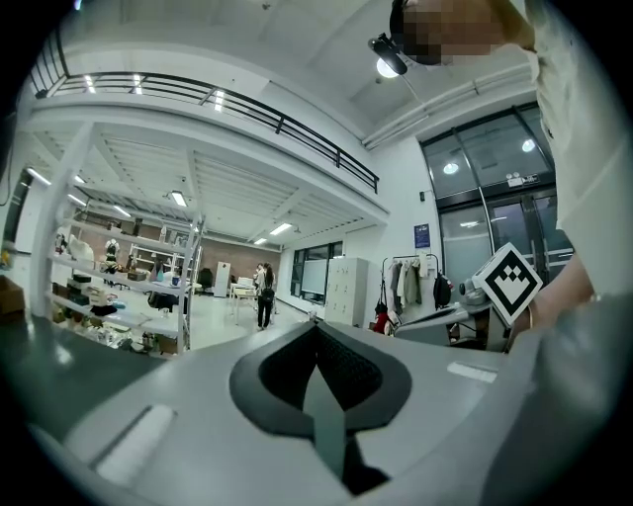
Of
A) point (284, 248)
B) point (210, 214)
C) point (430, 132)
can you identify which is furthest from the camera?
point (284, 248)

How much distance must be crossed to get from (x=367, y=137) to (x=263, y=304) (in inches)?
210.03

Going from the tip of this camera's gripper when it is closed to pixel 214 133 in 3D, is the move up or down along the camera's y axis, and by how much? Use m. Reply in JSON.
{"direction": "up", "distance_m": 1.440}

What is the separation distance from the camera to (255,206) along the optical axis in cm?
349.1

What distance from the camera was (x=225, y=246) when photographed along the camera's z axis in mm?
5824

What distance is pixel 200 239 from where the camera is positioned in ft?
5.665

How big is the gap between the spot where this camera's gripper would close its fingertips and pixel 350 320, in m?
3.379

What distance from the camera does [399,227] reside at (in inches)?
118.82

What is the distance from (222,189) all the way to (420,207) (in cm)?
416.9

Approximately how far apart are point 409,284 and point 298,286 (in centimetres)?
472.8

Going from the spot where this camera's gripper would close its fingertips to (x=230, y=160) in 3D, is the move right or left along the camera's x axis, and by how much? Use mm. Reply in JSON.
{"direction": "left", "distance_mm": 1139}

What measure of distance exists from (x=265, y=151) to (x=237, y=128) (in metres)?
0.457

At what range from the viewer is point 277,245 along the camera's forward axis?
677.5 centimetres

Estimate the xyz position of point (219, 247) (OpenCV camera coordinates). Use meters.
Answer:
(-4.139, -0.129, 5.692)

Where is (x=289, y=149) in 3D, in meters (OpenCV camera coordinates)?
(-0.373, -1.378, 1.795)

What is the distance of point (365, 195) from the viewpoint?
2723 millimetres

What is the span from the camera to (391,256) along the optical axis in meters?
3.066

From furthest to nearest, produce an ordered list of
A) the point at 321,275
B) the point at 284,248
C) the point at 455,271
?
the point at 284,248
the point at 321,275
the point at 455,271

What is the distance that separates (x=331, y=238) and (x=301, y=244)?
1662 mm

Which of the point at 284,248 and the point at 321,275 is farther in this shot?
the point at 284,248

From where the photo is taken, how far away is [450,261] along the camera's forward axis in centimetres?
233.4

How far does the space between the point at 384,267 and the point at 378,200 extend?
1433 millimetres

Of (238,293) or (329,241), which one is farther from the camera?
(329,241)

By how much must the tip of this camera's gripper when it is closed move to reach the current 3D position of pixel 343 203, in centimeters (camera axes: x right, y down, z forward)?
(47.5, -90.9, 248.1)

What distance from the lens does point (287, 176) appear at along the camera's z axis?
197.3 cm

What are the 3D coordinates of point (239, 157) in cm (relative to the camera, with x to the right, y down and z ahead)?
(-96.8, -117.4, 158.5)

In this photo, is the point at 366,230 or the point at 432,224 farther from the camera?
the point at 366,230
